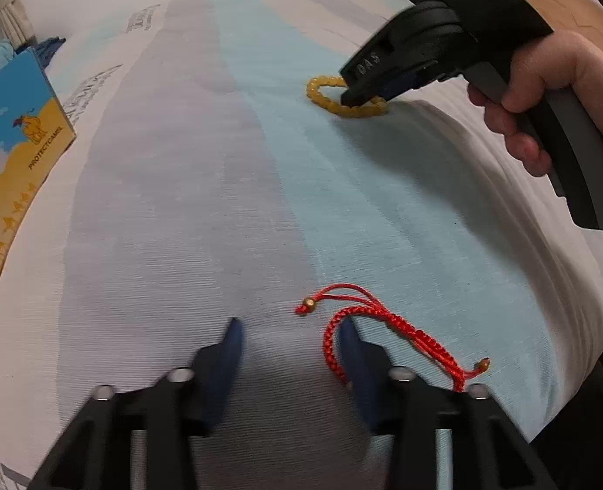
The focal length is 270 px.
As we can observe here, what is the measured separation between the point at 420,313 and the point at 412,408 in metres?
0.068

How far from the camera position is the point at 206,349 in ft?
0.284

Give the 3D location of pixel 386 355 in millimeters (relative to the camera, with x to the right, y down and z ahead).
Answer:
(31, 39, 87)

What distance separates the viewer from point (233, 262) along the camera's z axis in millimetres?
126

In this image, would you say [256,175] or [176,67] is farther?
[176,67]

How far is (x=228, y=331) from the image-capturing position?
0.099 meters

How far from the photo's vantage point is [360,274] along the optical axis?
0.420ft

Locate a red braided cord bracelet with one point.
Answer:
(385, 333)

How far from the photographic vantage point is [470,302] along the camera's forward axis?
0.405 ft

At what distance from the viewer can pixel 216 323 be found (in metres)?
0.110

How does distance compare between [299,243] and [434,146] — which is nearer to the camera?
[299,243]

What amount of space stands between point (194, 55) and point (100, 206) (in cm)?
28.0

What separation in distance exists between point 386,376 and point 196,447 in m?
0.082

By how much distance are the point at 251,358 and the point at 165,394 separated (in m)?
0.047

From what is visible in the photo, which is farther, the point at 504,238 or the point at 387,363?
the point at 504,238

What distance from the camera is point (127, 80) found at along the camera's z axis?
0.254m

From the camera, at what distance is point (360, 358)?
85 millimetres

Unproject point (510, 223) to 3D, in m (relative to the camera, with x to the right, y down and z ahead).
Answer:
(0.153, -0.019, 0.153)
